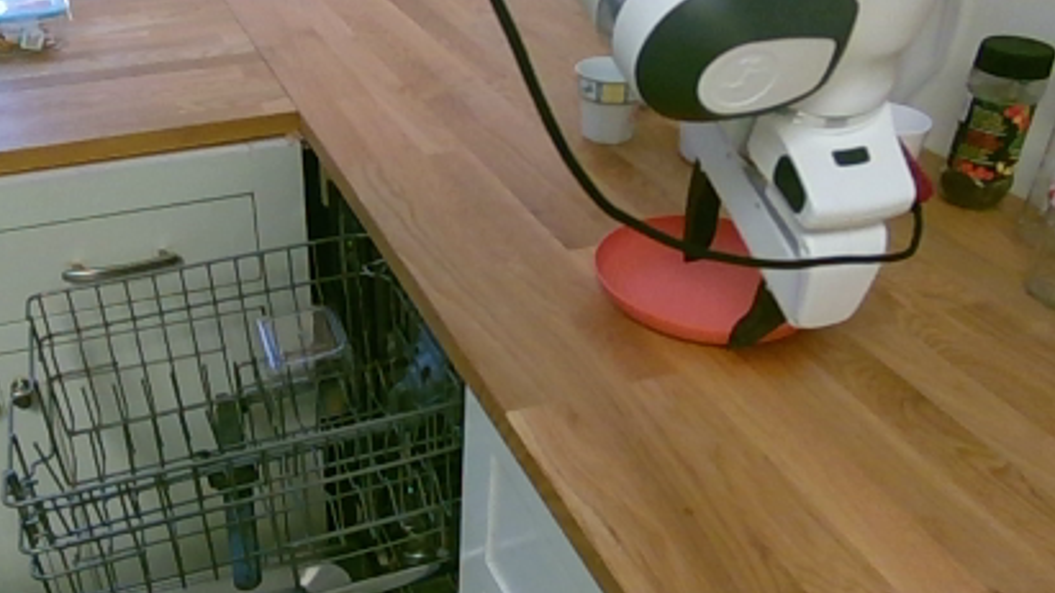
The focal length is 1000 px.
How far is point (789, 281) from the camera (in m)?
0.600
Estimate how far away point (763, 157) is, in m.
0.570
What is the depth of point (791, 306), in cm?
60.1
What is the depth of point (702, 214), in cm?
72.0
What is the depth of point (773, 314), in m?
0.660
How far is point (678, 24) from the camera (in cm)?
46.3
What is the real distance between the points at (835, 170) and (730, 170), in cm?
11.2
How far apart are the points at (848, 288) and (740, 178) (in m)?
0.105
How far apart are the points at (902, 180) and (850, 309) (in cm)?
8.4
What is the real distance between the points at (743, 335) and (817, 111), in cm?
19.2
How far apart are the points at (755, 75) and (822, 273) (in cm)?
14.0
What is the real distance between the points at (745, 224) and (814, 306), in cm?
8.3
